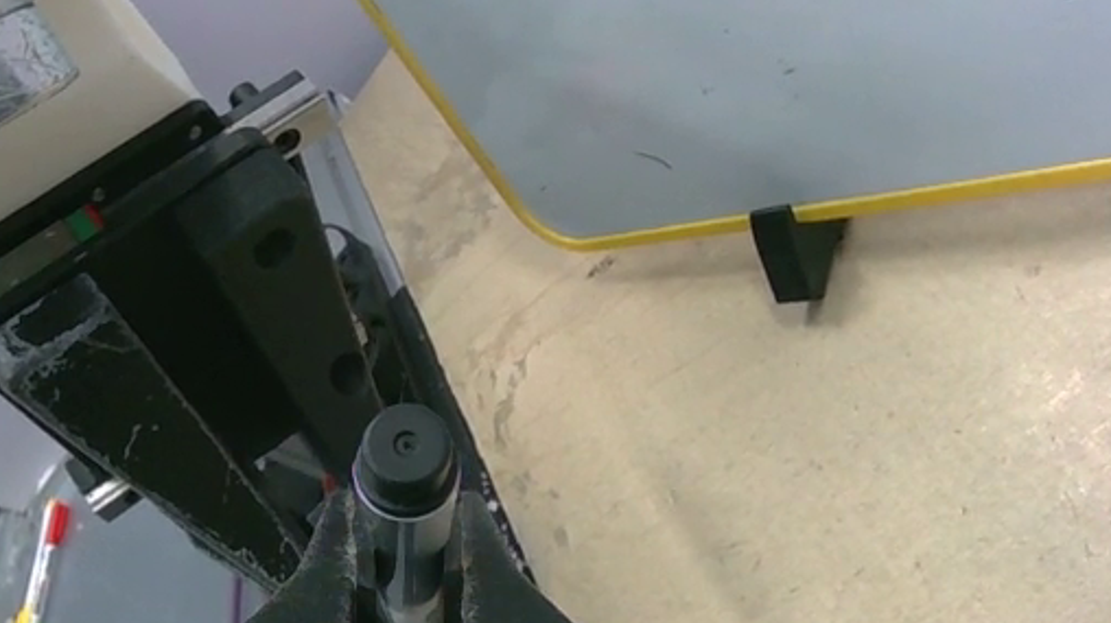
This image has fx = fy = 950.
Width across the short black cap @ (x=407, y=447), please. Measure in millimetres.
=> Around 10 millimetres, I'd say.
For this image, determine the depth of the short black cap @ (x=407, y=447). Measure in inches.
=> The depth is 3.8 inches.
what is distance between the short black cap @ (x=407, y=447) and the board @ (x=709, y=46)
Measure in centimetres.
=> About 21.5 centimetres apart.
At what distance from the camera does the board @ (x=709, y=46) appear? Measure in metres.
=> Around 0.266 metres.
